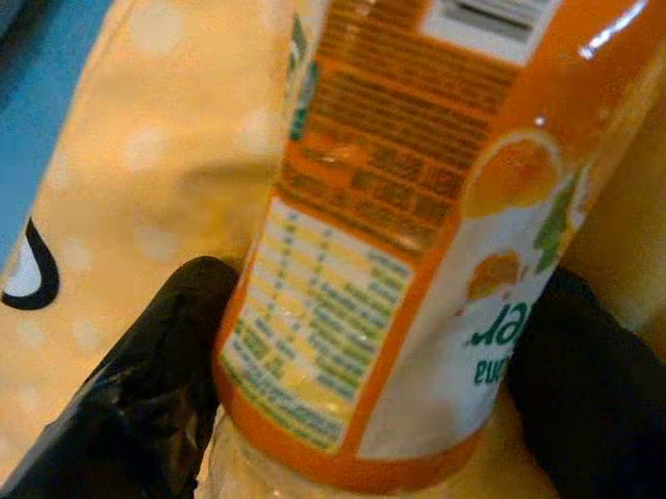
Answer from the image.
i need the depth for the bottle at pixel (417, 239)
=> 5.6 cm
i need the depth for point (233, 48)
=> 8.3 cm
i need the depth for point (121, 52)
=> 8.9 cm
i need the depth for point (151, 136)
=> 9.3 cm
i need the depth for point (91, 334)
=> 11.5 cm
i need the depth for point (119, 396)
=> 5.7 cm
